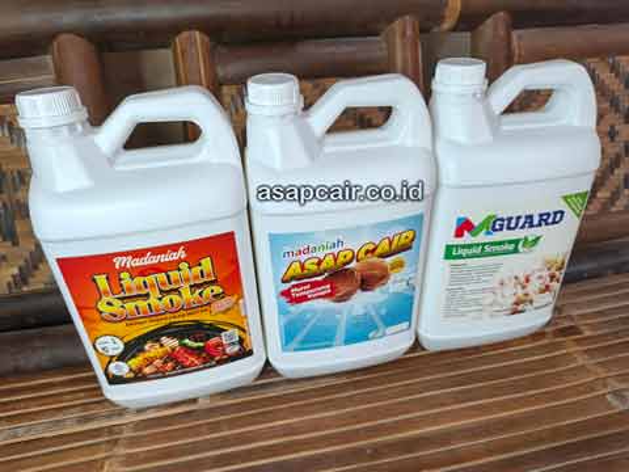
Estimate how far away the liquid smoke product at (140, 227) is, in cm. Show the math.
Endpoints: (128, 96), (166, 404)
Actual span ≈ 31.3 cm
Span in the image = √((166 − 128)² + (404 − 96)²) = 310 px
Focal length ≈ 420 px
Depth = focal length × actual span ÷ span in the image = 420 × 31.3 ÷ 310 = 42.4 cm
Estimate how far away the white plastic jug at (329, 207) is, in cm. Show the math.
Endpoints: (341, 80), (339, 371)
Actual span ≈ 31.1 cm
Span in the image = √((341 − 339)² + (371 − 80)²) = 291 px
Depth = focal length × actual span ÷ span in the image = 420 × 31.1 ÷ 291 = 44.9 cm
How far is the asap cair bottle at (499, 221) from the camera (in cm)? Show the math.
Endpoints: (517, 64), (504, 340)
Actual span ≈ 31.7 cm
Span in the image = √((517 − 504)² + (340 − 64)²) = 276 px
Depth = focal length × actual span ÷ span in the image = 420 × 31.7 ÷ 276 = 48.2 cm
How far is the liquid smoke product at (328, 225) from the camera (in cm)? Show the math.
Endpoints: (340, 80), (340, 372)
Actual span ≈ 31.1 cm
Span in the image = 372 − 80 = 292 px
Depth = focal length × actual span ÷ span in the image = 420 × 31.1 ÷ 292 = 44.7 cm
